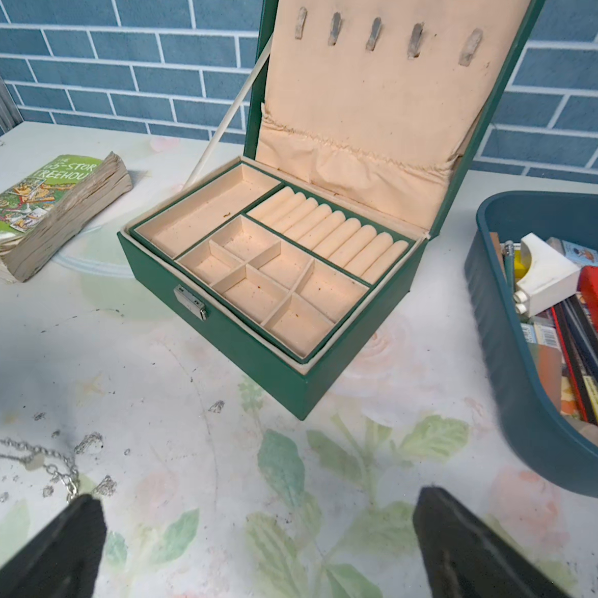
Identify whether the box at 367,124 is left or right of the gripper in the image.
Right
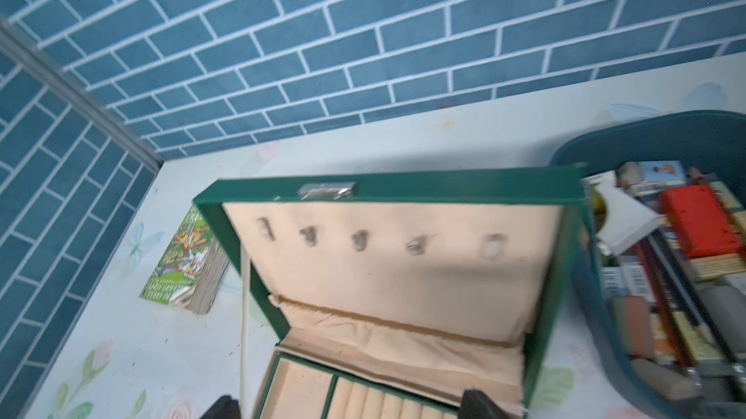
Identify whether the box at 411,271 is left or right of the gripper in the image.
Right
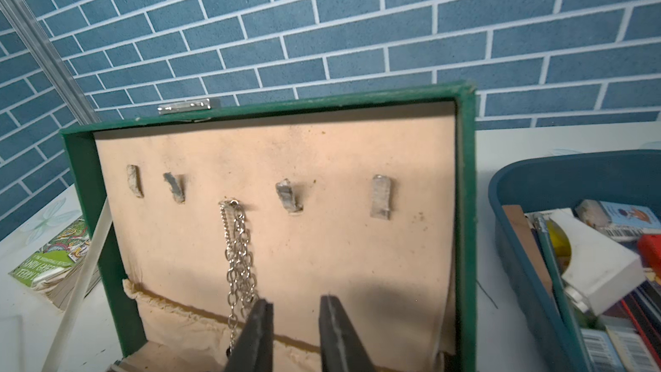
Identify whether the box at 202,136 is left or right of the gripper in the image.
Left
